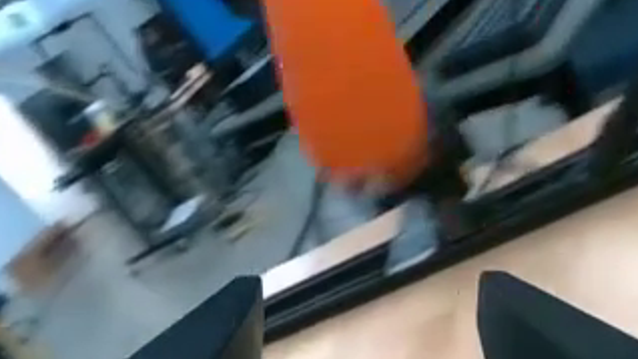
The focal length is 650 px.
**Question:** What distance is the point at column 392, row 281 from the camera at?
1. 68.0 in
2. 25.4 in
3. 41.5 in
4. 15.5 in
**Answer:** 2. 25.4 in

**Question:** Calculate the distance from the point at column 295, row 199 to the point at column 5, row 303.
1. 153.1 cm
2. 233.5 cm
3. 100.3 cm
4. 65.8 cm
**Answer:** 2. 233.5 cm

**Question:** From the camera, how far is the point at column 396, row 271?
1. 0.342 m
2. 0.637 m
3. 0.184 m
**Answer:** 2. 0.637 m

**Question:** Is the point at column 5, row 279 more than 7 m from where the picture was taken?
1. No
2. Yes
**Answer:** 1. No

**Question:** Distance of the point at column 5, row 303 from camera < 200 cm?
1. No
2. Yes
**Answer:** 1. No

